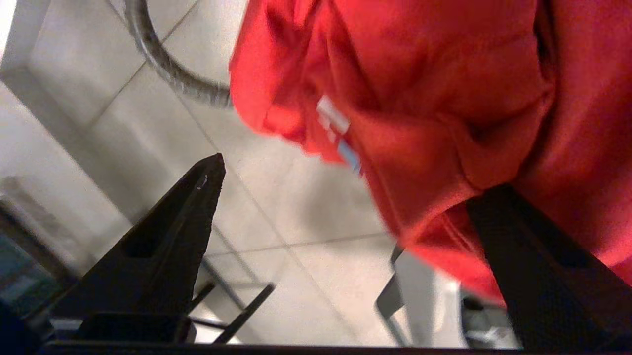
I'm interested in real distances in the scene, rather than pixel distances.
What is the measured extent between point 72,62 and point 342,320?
1.016 m

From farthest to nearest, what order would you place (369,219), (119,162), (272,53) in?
(119,162)
(369,219)
(272,53)

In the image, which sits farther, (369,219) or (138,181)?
(138,181)

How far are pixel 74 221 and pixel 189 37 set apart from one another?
2.937 ft

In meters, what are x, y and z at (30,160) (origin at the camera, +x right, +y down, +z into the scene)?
(-0.953, -0.056, 1.065)

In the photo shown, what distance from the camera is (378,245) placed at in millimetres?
738

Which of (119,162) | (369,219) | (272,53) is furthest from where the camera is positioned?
(119,162)

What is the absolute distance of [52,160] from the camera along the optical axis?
109.3 centimetres

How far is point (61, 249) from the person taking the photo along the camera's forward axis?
107.8 cm

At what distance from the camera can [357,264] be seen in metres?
0.811

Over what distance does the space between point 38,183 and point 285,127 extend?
125.9 centimetres

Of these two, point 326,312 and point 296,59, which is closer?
point 296,59

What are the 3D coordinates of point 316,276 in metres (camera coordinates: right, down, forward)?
(-0.004, 0.283, 0.927)

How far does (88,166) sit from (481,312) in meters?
1.192

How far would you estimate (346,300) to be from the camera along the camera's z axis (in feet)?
3.046

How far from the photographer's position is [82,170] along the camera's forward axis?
43.74 inches

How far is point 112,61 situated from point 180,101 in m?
0.183

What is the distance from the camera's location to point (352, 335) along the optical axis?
41.18 inches

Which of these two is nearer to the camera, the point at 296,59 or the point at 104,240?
the point at 296,59

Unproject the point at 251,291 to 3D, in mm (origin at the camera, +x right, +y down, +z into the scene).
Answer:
(-236, 401, 1143)

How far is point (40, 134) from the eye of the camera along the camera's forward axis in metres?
1.072

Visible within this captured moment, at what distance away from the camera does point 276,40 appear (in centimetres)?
15.8

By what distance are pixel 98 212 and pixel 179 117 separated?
68.8 cm
